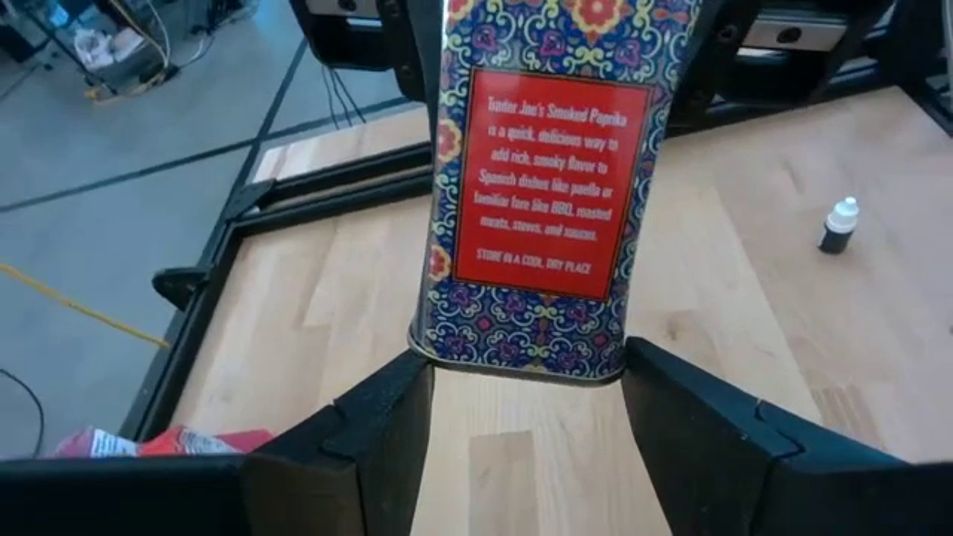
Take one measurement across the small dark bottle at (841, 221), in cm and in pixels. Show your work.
True size ≈ 4.5 cm
Opposite edges: (826, 252), (854, 197)
Size in pixels = √((854 - 826)² + (252 - 197)²) = 62 px
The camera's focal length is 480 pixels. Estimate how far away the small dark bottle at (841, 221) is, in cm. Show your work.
Distance from the camera = focal length × true size / size in pixels = 480 × 4.5 / 62 = 34.8 cm
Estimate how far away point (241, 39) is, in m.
3.912
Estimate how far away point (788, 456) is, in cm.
5.8
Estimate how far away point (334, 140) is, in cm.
69.7
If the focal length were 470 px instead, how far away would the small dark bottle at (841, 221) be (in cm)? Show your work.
Distance from the camera = focal length × true size / size in pixels = 470 × 4.5 / 62 = 34.1 cm
